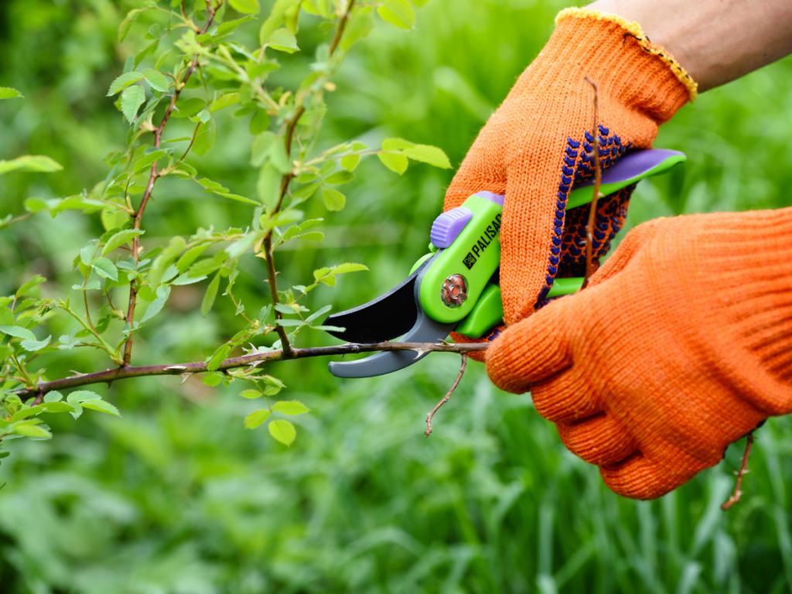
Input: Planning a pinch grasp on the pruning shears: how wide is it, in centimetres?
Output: 6.1 centimetres.
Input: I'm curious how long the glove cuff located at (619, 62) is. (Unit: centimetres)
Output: 8.6 centimetres.
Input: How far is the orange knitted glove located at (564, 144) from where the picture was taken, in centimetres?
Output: 49.7 centimetres.
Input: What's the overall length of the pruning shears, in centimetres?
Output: 20.5 centimetres.
